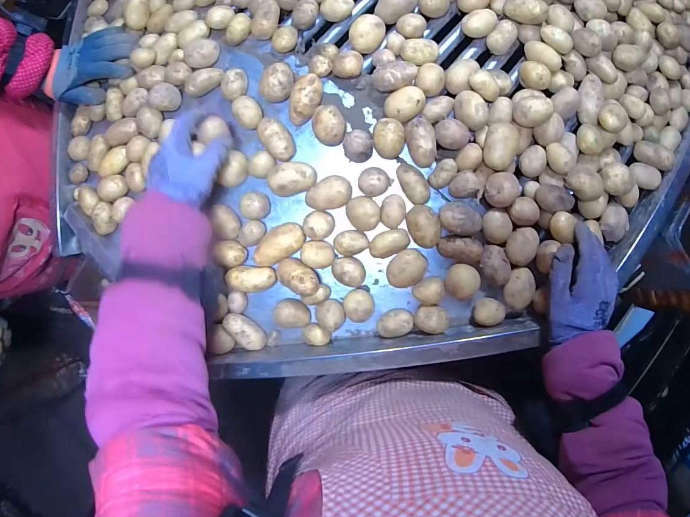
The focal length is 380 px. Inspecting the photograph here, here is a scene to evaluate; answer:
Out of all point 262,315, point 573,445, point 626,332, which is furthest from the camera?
point 626,332

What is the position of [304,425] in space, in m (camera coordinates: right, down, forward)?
(-0.049, 0.213, 0.444)

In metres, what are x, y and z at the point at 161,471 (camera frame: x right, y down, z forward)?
(-0.114, 0.134, 0.187)

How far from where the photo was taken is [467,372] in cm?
66.9

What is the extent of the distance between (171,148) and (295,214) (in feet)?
0.581

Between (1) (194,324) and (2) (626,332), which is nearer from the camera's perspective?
(1) (194,324)

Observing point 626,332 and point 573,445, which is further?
point 626,332

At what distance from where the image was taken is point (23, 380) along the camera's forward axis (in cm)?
141.4

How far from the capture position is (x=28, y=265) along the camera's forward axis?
0.531 meters

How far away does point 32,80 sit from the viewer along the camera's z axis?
344 millimetres

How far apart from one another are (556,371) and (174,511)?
14.74 inches

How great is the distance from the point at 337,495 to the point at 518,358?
0.664 metres

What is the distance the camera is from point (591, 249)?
0.342 m

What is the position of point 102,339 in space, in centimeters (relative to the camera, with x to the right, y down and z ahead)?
(-19.8, 6.4, 25.6)

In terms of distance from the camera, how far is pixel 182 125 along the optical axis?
0.353m

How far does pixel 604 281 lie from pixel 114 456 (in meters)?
0.480

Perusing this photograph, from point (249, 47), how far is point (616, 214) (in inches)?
20.59

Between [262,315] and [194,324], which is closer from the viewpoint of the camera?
[194,324]

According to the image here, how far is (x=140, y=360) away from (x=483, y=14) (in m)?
0.526

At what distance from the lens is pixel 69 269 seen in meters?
0.564

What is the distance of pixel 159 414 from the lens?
238 mm

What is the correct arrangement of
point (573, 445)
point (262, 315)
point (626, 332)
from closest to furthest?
point (573, 445)
point (262, 315)
point (626, 332)

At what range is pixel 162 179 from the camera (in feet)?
1.106
